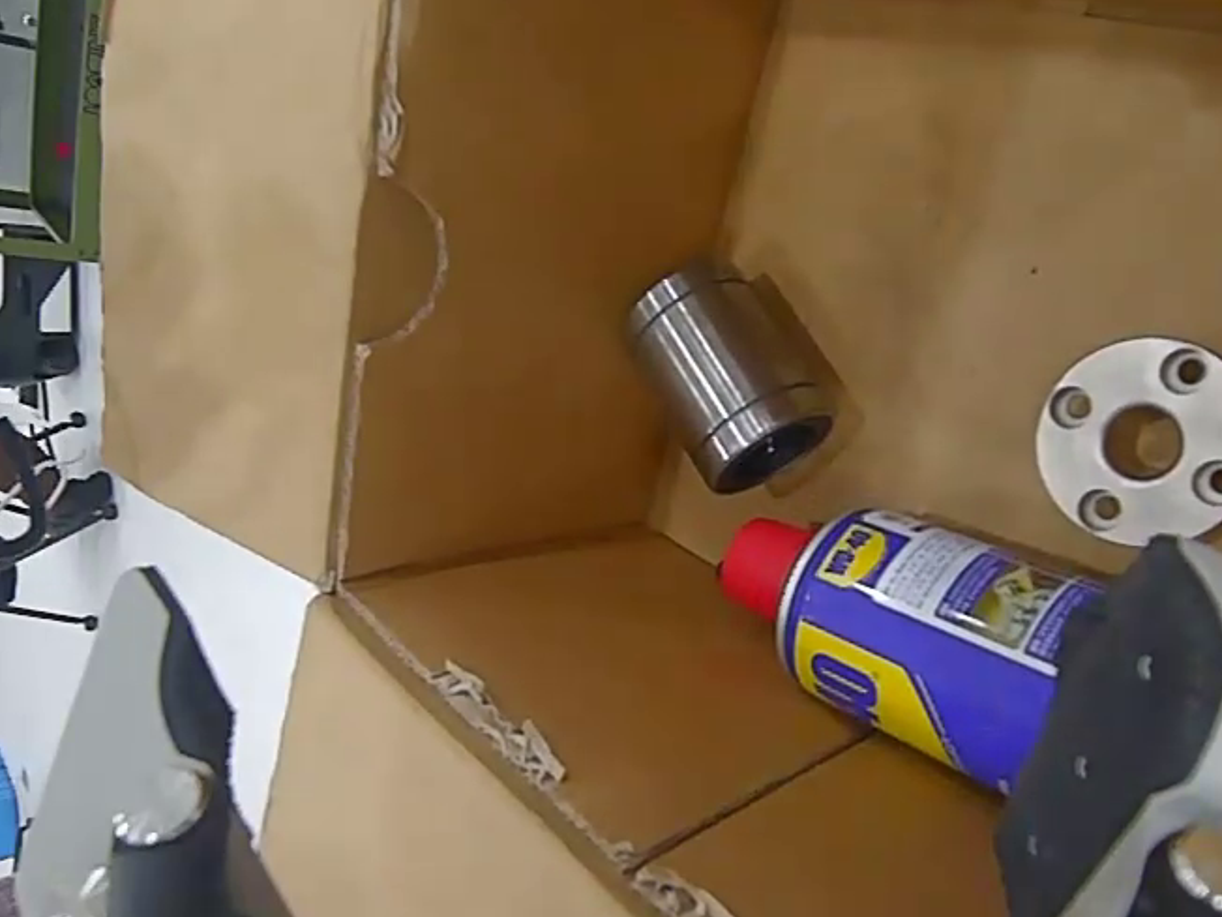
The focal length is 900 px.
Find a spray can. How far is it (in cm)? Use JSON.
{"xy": [921, 627], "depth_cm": 24.9}
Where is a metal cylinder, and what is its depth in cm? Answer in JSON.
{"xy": [728, 374], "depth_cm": 31.1}
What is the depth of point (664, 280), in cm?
32.3
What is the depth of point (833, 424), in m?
0.33
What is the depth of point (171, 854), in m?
0.08
